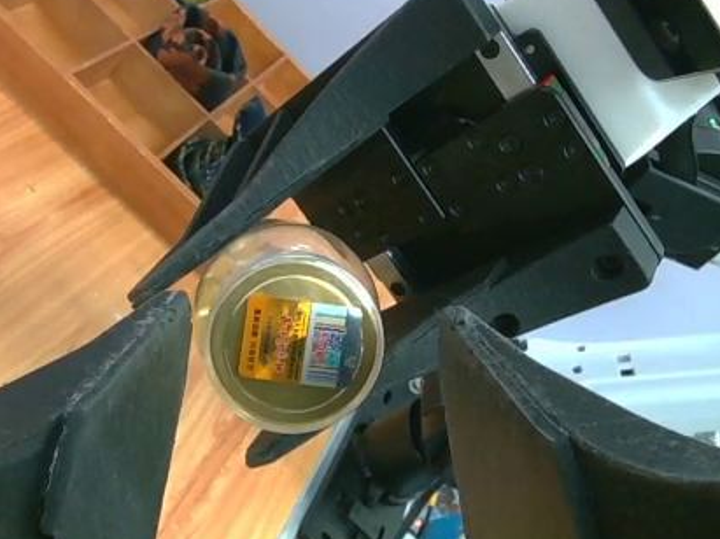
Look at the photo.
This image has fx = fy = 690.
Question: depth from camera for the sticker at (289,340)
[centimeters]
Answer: Looks like 14.8 cm.

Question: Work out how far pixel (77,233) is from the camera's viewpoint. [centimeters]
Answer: It's 45.8 cm away.

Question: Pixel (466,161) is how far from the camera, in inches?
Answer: Estimated at 8.0 in.

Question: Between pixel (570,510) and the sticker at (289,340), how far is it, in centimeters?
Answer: 8.5 cm

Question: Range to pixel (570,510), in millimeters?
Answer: About 72 mm from the camera.

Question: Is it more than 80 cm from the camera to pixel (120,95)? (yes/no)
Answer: No

